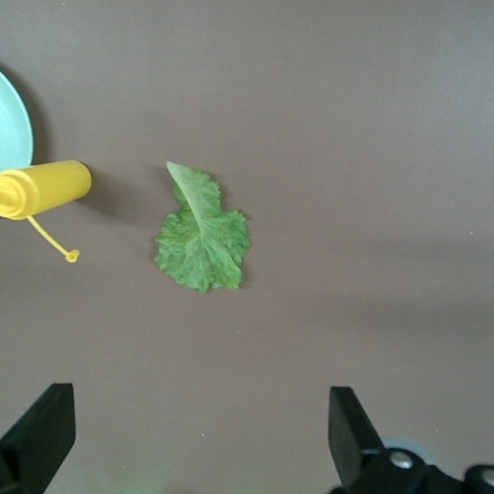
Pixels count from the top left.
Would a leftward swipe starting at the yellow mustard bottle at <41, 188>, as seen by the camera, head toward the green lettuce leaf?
no
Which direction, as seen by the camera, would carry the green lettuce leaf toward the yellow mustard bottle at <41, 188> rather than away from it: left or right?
left
